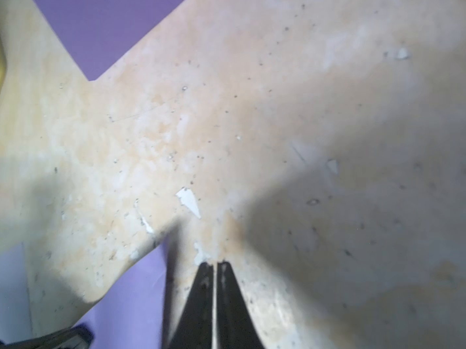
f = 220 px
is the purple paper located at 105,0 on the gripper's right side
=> nope
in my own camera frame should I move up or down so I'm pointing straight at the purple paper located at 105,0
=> Up.
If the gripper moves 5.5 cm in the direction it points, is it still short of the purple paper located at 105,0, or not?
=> yep
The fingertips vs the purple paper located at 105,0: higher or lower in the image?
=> Lower.
